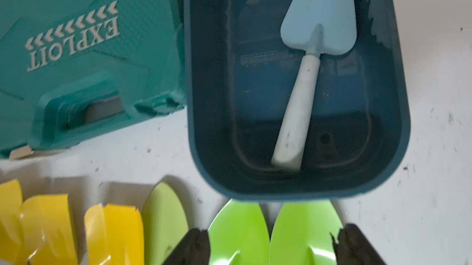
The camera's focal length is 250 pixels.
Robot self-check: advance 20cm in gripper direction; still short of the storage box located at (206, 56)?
no
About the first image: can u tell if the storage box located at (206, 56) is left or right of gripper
left
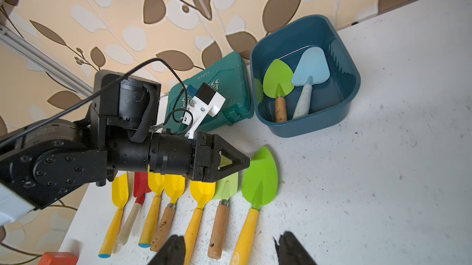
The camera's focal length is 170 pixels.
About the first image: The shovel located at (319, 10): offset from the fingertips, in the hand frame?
The move is 5.1cm right, 5.2cm up and 20.0cm forward.
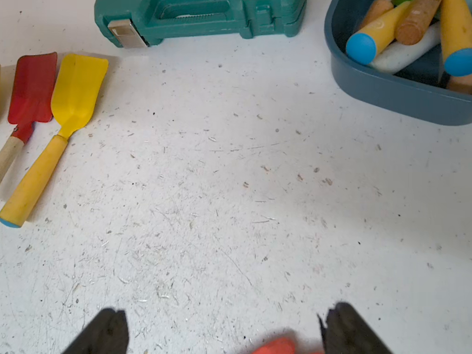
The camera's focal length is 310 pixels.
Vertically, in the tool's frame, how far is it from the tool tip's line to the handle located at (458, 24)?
5.8cm up in the wrist view.
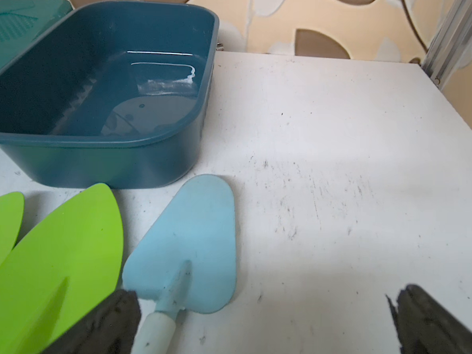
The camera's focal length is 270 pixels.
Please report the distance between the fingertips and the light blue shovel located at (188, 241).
roughly 11.4cm
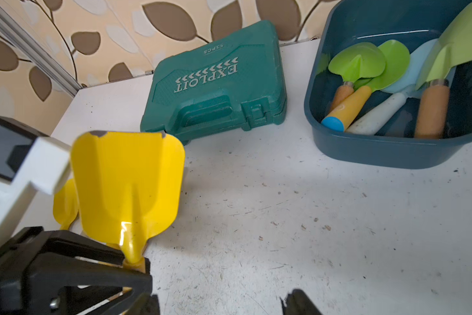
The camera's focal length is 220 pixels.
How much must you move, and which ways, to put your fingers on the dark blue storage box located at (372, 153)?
16.3cm right, 1.0cm up and 15.9cm forward to get there.
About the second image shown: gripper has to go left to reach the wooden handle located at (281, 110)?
no
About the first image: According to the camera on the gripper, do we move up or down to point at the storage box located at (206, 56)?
Looks like up.
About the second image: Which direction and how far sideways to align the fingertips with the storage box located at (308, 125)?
Maybe 13.3cm right.
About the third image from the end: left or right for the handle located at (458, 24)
From what I can see, right.
